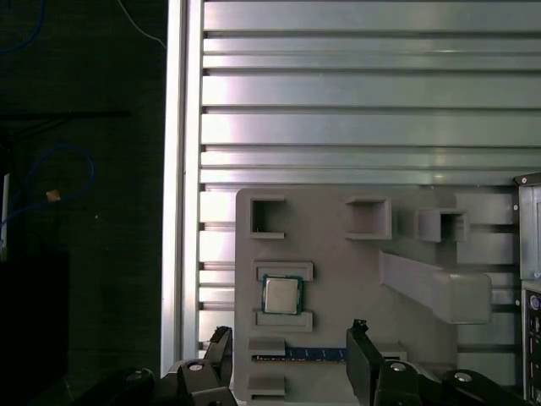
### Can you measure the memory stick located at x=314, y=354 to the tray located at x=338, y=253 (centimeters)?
9.8 cm.

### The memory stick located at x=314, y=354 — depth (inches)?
12.3 in.

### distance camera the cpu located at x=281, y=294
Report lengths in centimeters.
31.5 cm.

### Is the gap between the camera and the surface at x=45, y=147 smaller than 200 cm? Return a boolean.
True

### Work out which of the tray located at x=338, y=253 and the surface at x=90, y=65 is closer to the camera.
The tray located at x=338, y=253.

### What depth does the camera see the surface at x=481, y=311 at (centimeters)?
18.8 cm.

